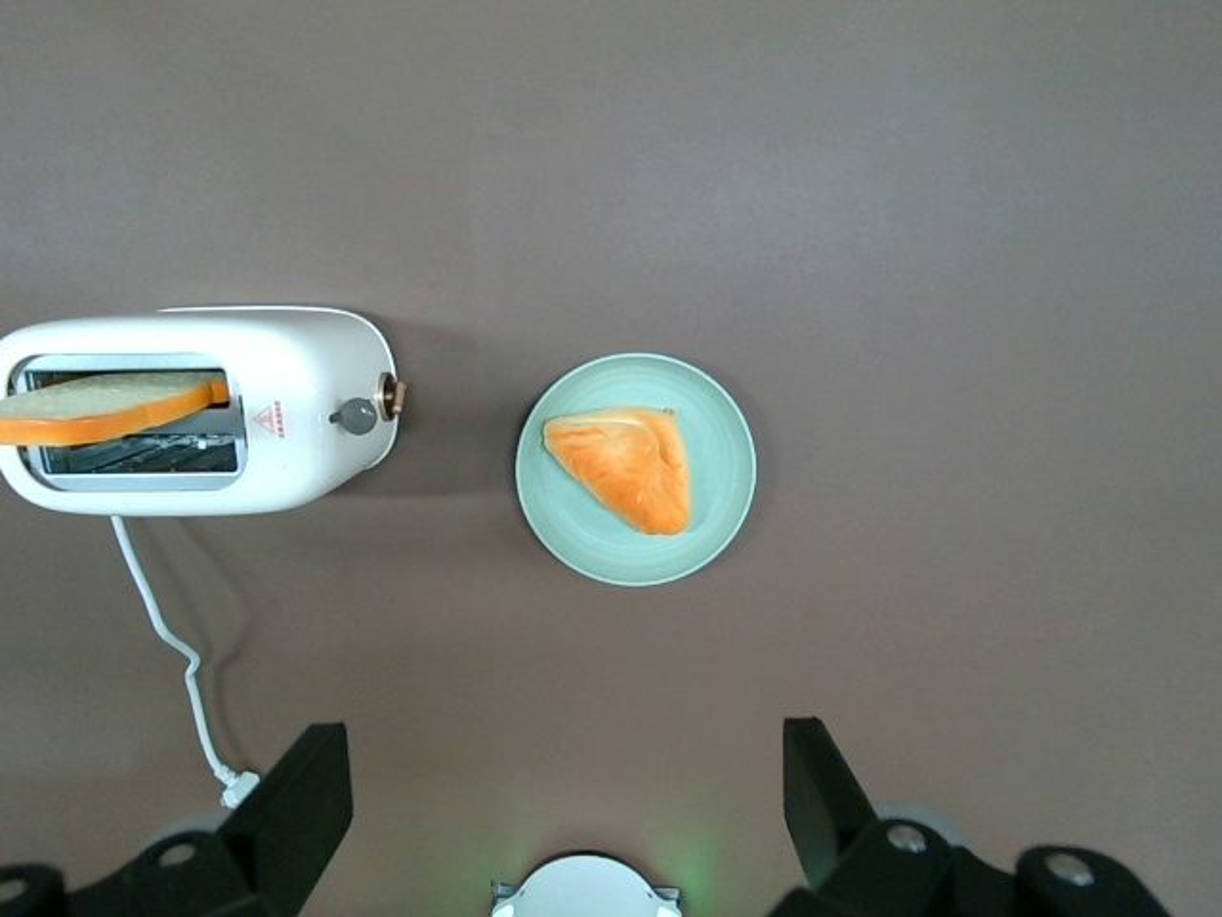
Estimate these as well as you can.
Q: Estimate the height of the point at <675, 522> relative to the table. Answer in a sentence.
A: Relative to the table, the height of the point at <675, 522> is 30mm.
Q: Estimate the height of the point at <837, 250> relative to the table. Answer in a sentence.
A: The point at <837, 250> is 0mm above the table.
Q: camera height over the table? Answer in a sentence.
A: The camera is 614mm above the table.
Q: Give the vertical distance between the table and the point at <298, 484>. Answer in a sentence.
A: Measured up from the table, the point at <298, 484> is at 158mm.
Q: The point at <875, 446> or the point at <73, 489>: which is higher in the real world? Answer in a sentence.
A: Of the point at <875, 446> and the point at <73, 489>, the point at <73, 489> is higher.
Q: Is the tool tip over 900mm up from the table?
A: no
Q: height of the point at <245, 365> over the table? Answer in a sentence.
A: The point at <245, 365> is 160mm above the table.
